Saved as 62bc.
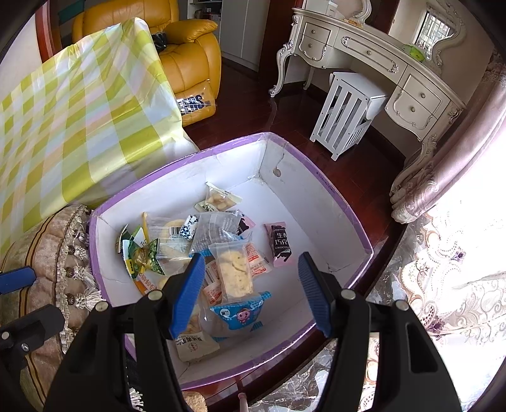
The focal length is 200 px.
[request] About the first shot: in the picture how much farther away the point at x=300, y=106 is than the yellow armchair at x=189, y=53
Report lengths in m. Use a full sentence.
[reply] Relative to the yellow armchair at x=189, y=53, the point at x=300, y=106 is further back by 0.626 m.
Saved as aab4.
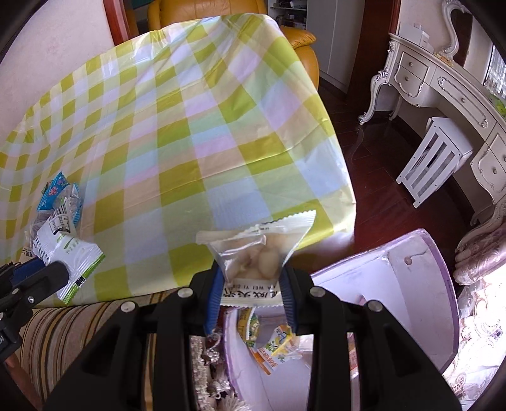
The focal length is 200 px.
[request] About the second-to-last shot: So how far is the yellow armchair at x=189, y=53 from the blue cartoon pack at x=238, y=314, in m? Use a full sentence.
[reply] The estimated distance from the blue cartoon pack at x=238, y=314 to the yellow armchair at x=189, y=53 is 1.146 m.
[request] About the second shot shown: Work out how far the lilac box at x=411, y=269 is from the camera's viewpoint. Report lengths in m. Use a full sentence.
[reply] The distance from the camera to the lilac box at x=411, y=269 is 0.242 m.
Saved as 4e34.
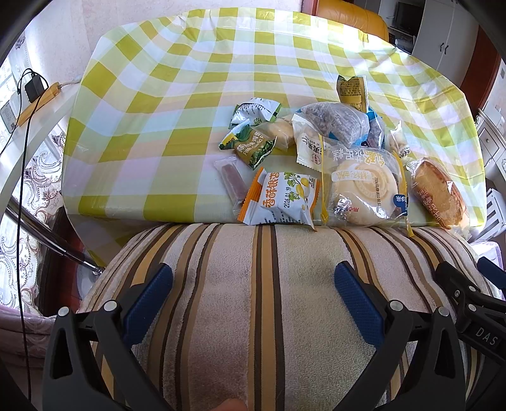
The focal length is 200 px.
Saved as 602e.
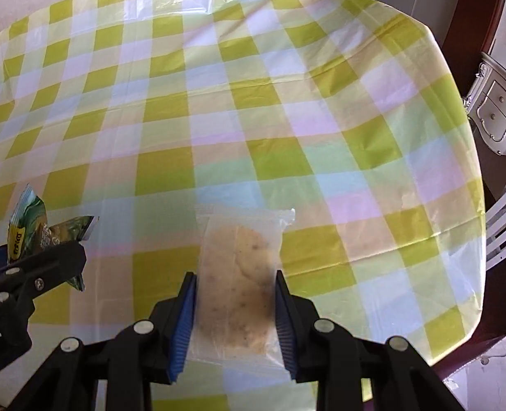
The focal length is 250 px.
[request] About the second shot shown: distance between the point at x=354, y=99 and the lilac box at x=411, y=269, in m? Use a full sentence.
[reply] In the real scene, the point at x=354, y=99 and the lilac box at x=411, y=269 are separated by 1.531 m, point to point.
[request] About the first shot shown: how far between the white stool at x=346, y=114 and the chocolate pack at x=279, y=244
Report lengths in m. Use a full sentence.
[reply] A straight line from the white stool at x=346, y=114 to the chocolate pack at x=279, y=244 would be 0.900 m long.
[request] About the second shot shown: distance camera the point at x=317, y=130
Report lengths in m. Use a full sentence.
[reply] Seen from the camera, the point at x=317, y=130 lies at a depth of 0.209 m.
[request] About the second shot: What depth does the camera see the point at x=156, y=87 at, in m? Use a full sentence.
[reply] The camera sees the point at x=156, y=87 at a depth of 0.347 m.
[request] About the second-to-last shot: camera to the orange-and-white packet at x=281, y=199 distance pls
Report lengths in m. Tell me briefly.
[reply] The depth of the orange-and-white packet at x=281, y=199 is 0.153 m.
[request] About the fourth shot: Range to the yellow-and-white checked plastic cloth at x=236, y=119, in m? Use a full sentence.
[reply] The yellow-and-white checked plastic cloth at x=236, y=119 sits 0.277 m from the camera.
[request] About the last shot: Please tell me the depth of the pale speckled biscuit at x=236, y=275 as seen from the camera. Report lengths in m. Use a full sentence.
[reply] From where the picture was taken, the pale speckled biscuit at x=236, y=275 is about 0.112 m away.
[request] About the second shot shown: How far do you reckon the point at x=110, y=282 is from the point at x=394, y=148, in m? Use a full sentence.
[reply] The direct distance between the point at x=110, y=282 and the point at x=394, y=148 works out to 1.610 m.
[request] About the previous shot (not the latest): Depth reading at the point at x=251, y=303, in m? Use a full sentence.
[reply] In camera coordinates, the point at x=251, y=303 has a depth of 0.095 m.
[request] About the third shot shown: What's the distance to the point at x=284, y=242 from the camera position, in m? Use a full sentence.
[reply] In camera coordinates, the point at x=284, y=242 has a depth of 0.133 m.
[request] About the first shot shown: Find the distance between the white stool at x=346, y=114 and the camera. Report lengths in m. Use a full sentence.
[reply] The z-distance from the camera to the white stool at x=346, y=114 is 0.852 m.
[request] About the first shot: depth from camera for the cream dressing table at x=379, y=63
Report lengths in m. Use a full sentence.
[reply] From where the picture was taken, the cream dressing table at x=379, y=63 is about 0.650 m away.
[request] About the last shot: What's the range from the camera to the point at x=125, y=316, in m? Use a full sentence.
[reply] Measured from the camera, the point at x=125, y=316 is 0.150 m away.
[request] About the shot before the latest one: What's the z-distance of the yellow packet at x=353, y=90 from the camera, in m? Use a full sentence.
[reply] Judging by eye, the yellow packet at x=353, y=90 is 0.179 m from the camera.
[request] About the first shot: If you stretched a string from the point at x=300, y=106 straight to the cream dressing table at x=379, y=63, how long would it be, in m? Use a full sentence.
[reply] Measured point to point, the point at x=300, y=106 and the cream dressing table at x=379, y=63 are 0.793 m apart.
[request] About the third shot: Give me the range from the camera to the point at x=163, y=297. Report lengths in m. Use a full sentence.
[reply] The z-distance from the camera to the point at x=163, y=297 is 0.091 m.
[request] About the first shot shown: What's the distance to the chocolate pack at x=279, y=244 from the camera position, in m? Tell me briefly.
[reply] The depth of the chocolate pack at x=279, y=244 is 0.298 m.
